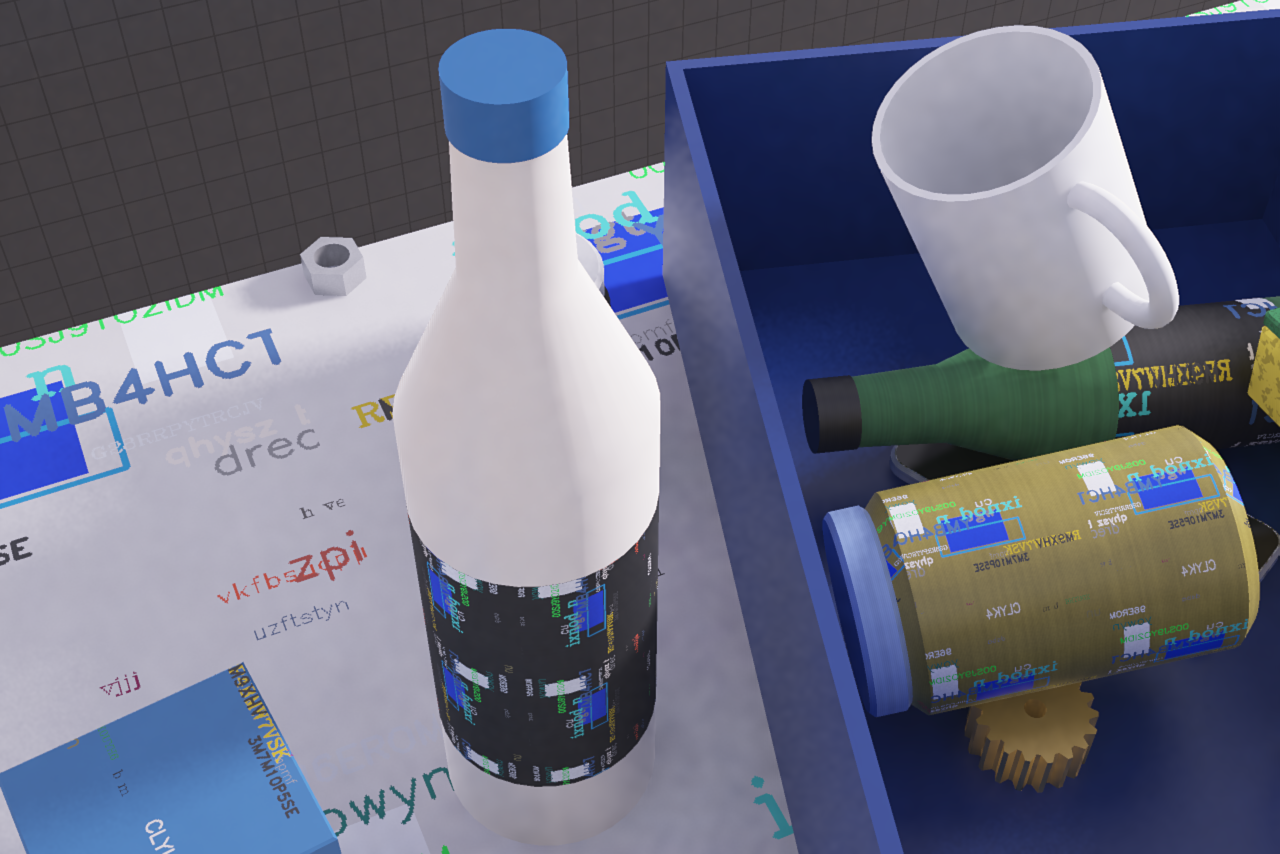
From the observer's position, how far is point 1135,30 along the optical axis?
71.6 centimetres

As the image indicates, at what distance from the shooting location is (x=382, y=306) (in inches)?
30.41

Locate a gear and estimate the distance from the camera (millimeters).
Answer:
(1034,735), 590 millimeters

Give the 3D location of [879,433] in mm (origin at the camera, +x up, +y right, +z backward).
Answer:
(-3, 95, -659)

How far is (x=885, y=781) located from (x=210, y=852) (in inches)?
10.13

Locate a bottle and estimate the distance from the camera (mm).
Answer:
[531, 474], 446 mm

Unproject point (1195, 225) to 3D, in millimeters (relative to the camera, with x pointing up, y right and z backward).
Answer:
(97, 269, -807)

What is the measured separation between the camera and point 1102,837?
0.586 m

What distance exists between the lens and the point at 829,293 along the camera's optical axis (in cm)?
77.4

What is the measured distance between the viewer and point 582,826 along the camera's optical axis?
0.581 m

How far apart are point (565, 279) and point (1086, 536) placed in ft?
0.717

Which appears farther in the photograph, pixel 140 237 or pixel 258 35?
pixel 140 237

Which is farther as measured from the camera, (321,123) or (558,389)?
(321,123)

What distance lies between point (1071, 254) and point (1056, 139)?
0.074 meters

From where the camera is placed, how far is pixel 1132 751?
1.998ft

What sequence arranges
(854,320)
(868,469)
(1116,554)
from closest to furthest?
(1116,554) → (868,469) → (854,320)

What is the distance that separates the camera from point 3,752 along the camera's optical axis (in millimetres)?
612

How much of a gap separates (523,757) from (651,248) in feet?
1.062

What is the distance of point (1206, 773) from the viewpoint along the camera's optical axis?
23.74 inches
